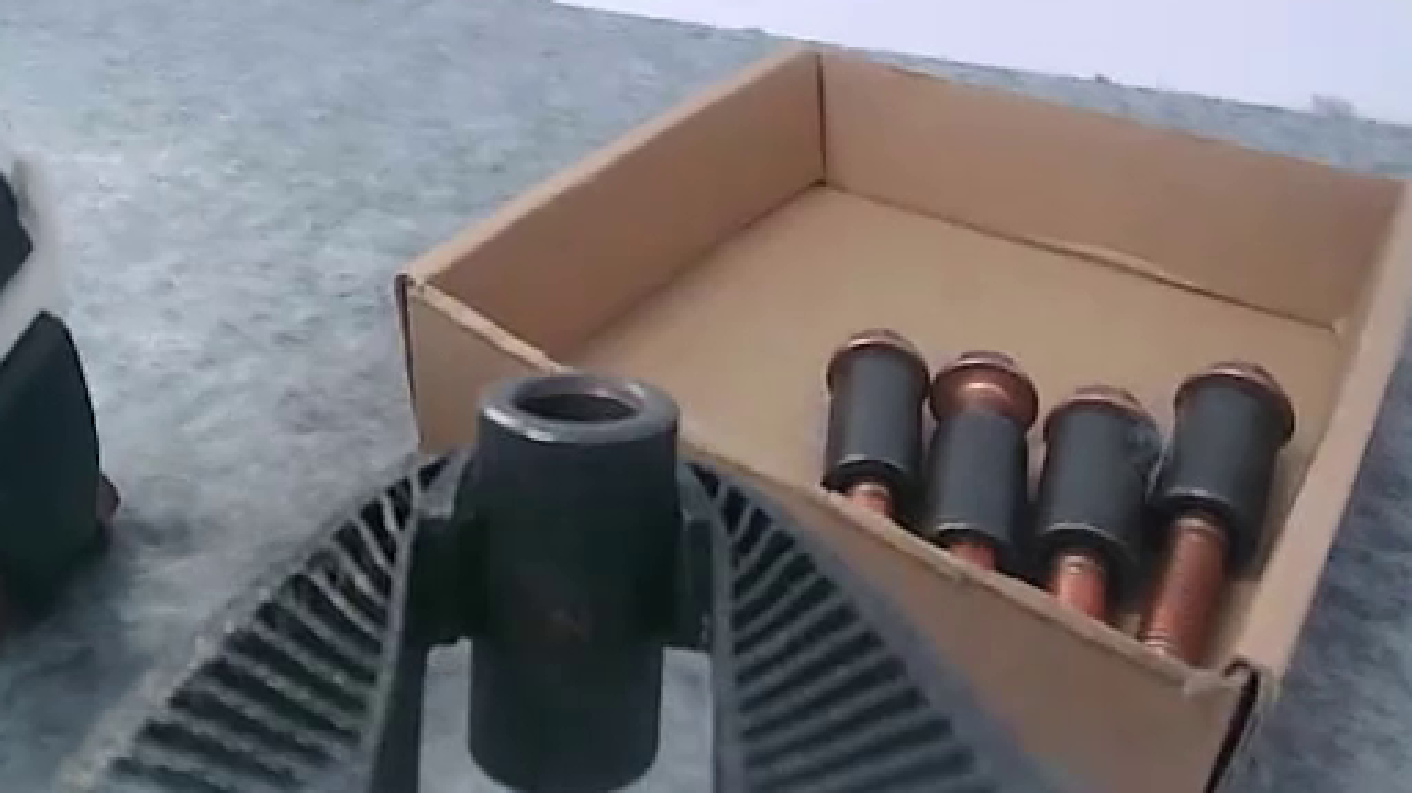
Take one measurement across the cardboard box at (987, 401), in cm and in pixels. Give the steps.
True size: about 15.4 cm
Opposite edges: (481, 223), (1335, 524)
Apparent size = sqrt((1335 - 481)^2 + (524 - 223)^2) = 905 px
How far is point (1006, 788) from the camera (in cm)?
7.9
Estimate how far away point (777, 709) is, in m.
0.087
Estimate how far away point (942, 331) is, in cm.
28.9
